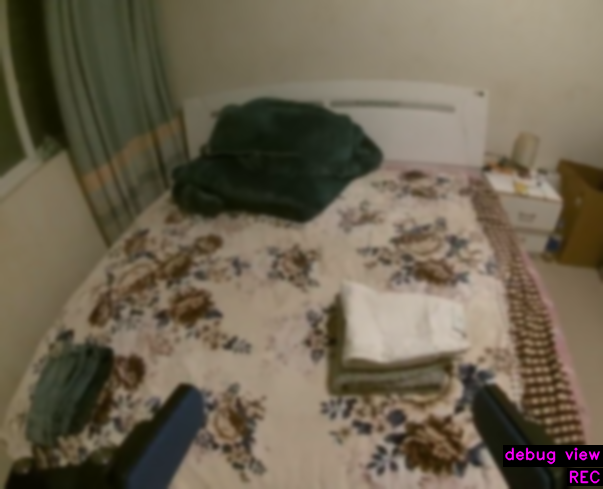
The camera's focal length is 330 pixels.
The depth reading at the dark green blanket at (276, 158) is 137.9 cm.
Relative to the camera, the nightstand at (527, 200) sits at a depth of 141.4 cm.
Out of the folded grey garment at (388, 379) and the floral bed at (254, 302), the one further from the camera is the floral bed.
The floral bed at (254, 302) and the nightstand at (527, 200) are 146.0 cm apart.
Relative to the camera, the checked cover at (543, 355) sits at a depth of 63.1 cm.
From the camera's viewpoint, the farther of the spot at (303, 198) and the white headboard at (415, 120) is the white headboard at (415, 120).
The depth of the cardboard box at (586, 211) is 130.3 cm.
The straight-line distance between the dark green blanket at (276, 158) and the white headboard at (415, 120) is 80.9 cm.
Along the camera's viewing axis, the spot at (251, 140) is 143.7 cm out.
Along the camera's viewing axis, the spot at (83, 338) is 87.6 cm out.
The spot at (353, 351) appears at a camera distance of 62.2 cm.
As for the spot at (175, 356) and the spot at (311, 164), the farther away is the spot at (311, 164).
